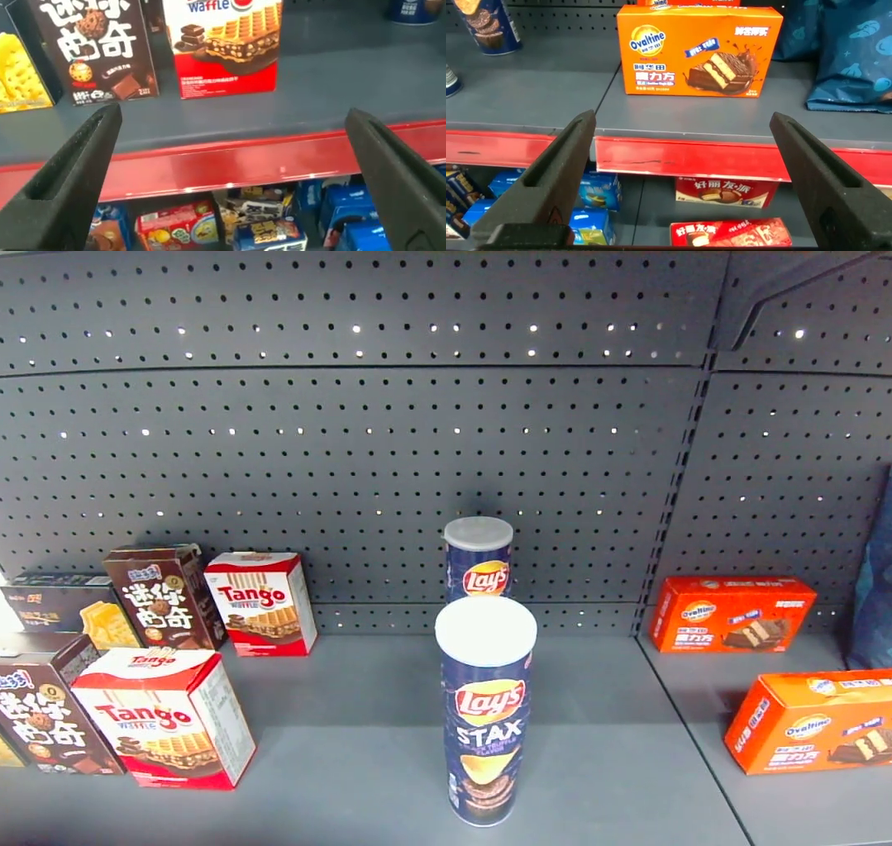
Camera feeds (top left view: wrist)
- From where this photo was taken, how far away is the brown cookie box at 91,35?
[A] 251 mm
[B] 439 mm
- [A]
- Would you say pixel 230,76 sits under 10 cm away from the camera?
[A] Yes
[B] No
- [B]
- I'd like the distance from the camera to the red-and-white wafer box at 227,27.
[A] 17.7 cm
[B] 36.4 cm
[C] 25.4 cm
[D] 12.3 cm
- [C]
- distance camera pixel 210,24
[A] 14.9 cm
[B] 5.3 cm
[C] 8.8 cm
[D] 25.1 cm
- [D]
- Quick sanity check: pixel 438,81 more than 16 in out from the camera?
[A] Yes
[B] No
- [B]
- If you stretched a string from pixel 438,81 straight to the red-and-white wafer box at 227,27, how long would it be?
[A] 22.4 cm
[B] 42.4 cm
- [A]
